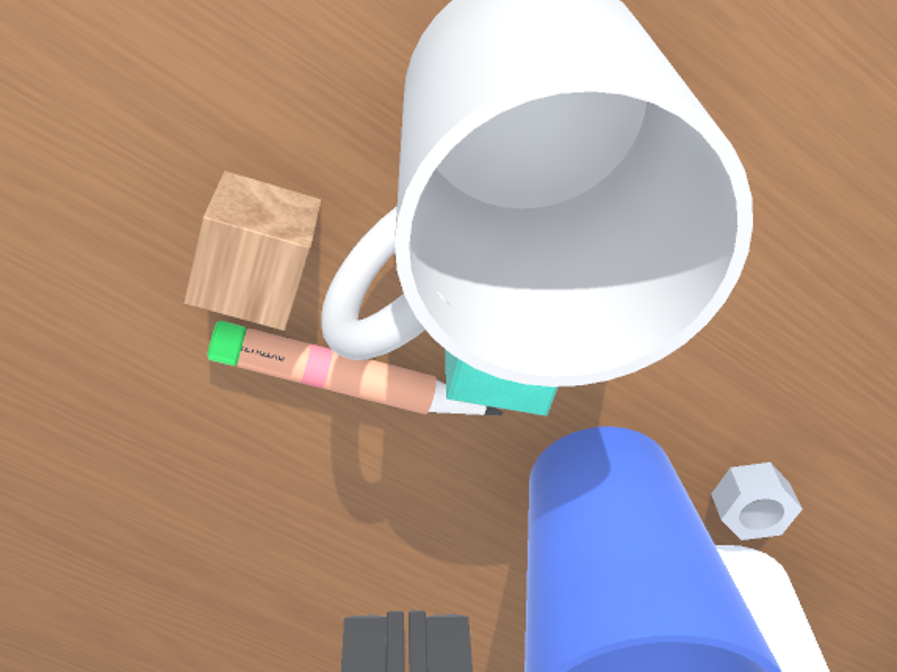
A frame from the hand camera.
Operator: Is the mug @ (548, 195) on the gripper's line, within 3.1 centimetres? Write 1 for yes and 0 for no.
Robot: 0
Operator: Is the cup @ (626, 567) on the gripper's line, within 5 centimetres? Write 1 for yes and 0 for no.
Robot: 0
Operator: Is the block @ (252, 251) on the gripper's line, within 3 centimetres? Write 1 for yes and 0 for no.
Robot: 0
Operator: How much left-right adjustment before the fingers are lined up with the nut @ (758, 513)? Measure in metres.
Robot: right: 0.138 metres
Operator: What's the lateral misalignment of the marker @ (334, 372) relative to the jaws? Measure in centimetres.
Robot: left: 2.3 centimetres
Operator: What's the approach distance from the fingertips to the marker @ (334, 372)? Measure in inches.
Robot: approximately 6.1 inches
